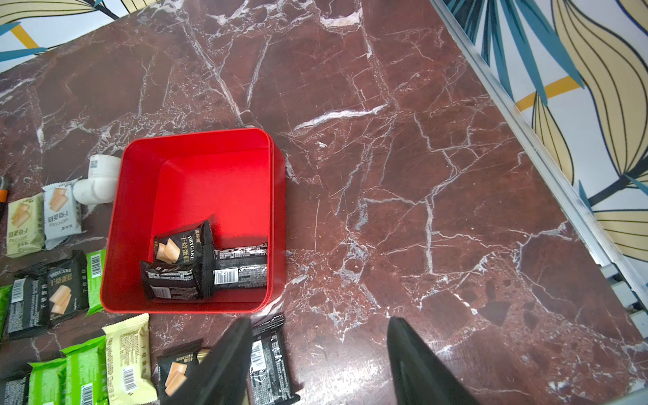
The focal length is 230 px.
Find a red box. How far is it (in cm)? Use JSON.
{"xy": [192, 176], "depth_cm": 32.0}
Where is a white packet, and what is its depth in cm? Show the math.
Position in the image: (61, 208)
Edges: (59, 182), (64, 240)
Apparent span = √((64 − 59)² + (240 − 182)²) = 58 px
Actual span ≈ 7.9 cm
Depth = focal length × actual span ÷ apparent span = 230 × 7.9 ÷ 58 = 31.3 cm
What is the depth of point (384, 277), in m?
0.266
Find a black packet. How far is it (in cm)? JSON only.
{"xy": [271, 383], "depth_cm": 24.2}
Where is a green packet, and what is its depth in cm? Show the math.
Position in the image: (86, 383)
Edges: (65, 372), (106, 370)
Apparent span = √((106 − 65)² + (372 − 370)²) = 41 px
Actual span ≈ 4.7 cm
Depth = focal length × actual span ÷ apparent span = 230 × 4.7 ÷ 41 = 26.4 cm
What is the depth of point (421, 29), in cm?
33.0
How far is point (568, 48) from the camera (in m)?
0.255
